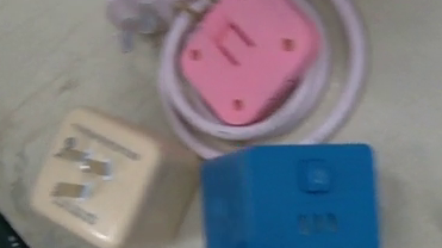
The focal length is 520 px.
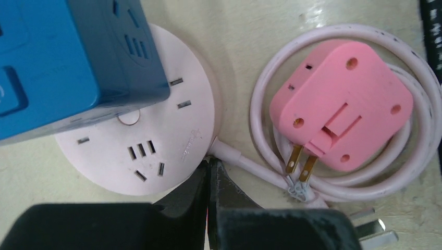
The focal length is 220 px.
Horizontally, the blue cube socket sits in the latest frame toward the left.
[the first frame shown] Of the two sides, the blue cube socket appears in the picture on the right.
